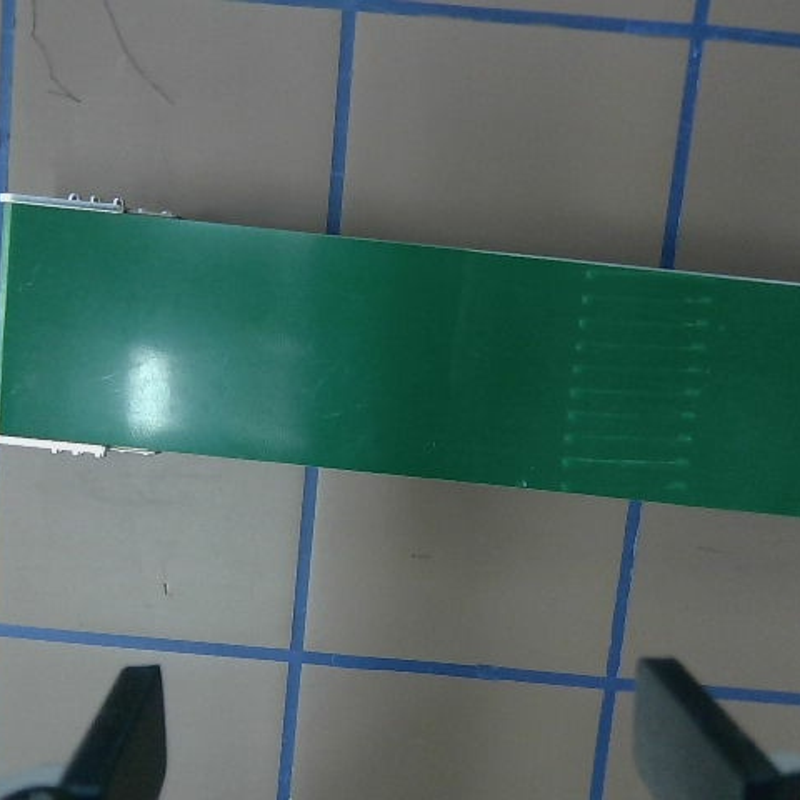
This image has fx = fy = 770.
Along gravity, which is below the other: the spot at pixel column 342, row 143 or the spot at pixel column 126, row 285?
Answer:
spot at pixel column 342, row 143
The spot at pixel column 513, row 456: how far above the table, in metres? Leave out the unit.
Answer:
0.071
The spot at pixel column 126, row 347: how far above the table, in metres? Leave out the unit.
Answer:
0.070
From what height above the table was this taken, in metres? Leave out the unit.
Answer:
0.560
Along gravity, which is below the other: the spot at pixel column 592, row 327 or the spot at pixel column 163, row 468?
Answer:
spot at pixel column 163, row 468
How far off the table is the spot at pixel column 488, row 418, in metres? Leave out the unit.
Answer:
0.071
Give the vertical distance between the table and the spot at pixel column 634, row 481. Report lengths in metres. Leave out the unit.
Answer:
0.071
